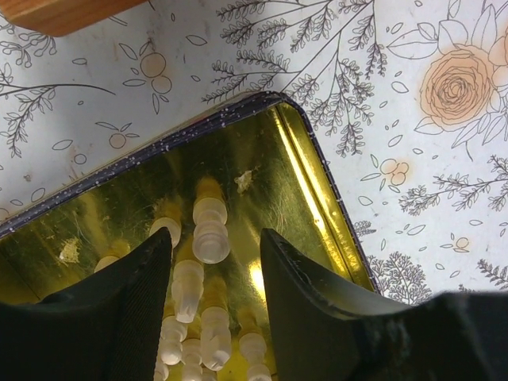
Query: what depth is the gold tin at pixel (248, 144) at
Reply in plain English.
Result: Maybe 176 millimetres.
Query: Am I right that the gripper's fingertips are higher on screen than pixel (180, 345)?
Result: Yes.
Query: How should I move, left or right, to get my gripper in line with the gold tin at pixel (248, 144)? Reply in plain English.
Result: That's right.
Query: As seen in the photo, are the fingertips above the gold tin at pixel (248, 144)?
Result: No.
